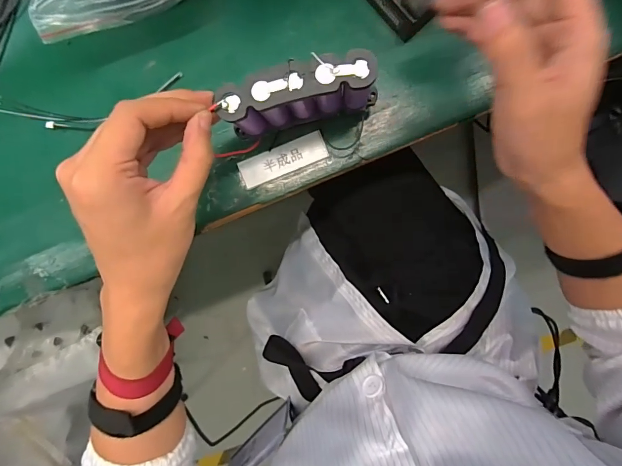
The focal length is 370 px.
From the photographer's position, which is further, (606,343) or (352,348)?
(352,348)

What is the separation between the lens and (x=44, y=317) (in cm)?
56.1

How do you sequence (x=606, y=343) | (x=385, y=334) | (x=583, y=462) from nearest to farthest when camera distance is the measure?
(x=583, y=462), (x=606, y=343), (x=385, y=334)

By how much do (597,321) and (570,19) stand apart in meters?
0.251

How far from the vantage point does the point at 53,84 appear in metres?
0.342

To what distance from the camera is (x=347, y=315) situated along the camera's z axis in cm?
45.8

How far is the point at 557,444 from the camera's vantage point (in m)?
0.210

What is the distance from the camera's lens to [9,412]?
54.2cm

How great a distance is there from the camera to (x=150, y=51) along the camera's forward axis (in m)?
0.338

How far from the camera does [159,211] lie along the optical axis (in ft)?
0.721

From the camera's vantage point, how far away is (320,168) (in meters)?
0.335

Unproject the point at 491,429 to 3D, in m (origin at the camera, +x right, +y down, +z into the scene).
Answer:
(0.117, 0.128, 0.238)

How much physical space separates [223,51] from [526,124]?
26.8 centimetres

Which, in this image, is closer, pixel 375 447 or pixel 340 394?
pixel 375 447

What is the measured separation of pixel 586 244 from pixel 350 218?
0.820 ft

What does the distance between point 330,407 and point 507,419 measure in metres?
0.149

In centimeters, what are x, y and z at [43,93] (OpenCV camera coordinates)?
(-25.1, -13.1, 34.2)

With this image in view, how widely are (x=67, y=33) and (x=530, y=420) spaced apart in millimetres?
435

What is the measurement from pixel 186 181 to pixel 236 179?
112mm

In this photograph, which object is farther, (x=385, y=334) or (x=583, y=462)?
(x=385, y=334)

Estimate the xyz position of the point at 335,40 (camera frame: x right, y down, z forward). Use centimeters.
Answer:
(2.3, -17.7, 33.6)

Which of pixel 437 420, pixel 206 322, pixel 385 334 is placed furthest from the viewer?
pixel 206 322

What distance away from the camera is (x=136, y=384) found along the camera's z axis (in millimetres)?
269
